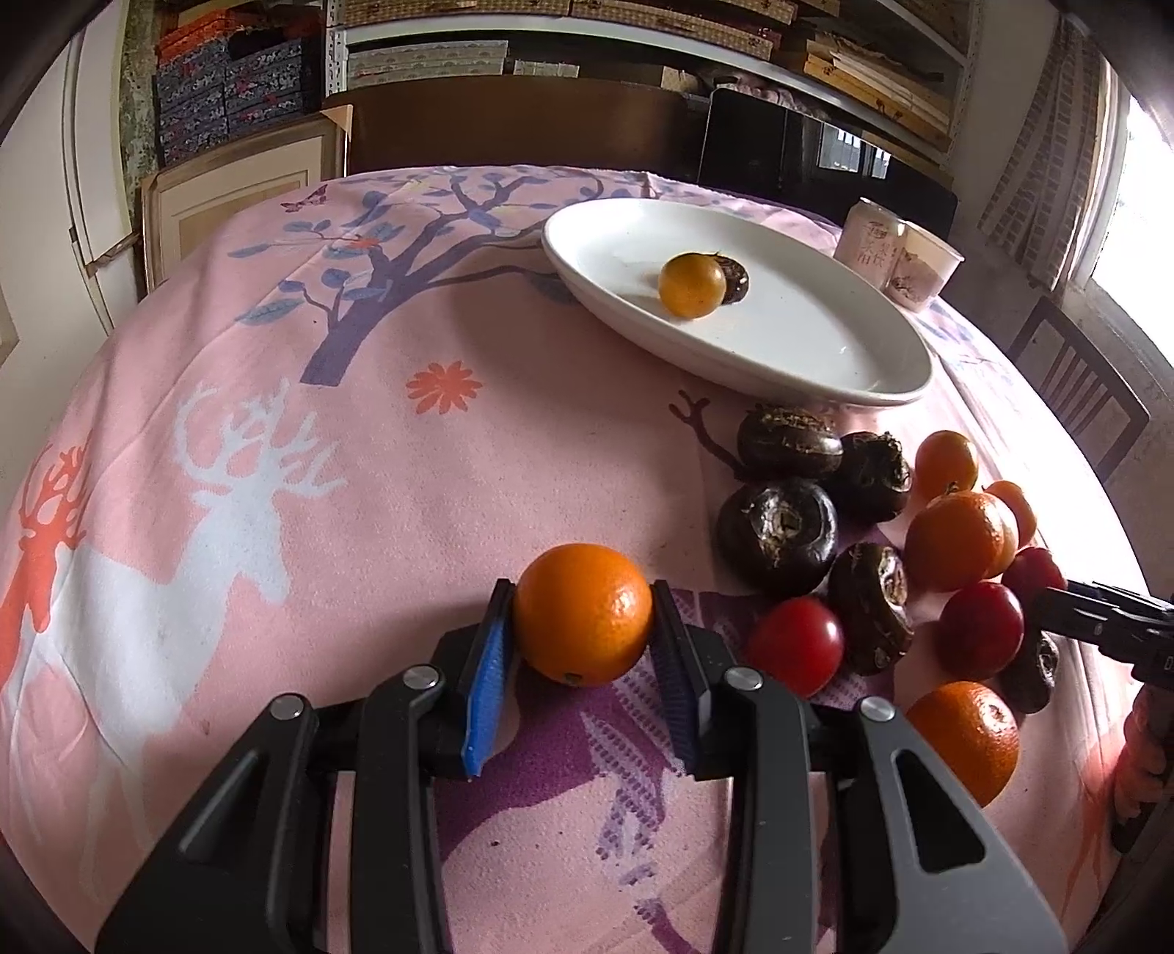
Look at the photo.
If the dark brown wrinkled fruit seen at (866, 588) started tipping sideways toward the orange seen at (580, 601), which side of the dark brown wrinkled fruit seen at (866, 588), right or left as the camera sees it, would need a brace?
Left

If you nudge a selection box from the orange seen at (580, 601) to the dark brown wrinkled fruit seen at (866, 588) on this image using arrow keys, do you press right or left?
Right

Between the white plate seen at (813, 329) and the image centre, which has the larger pixel x-coordinate, the object or the centre?
The object

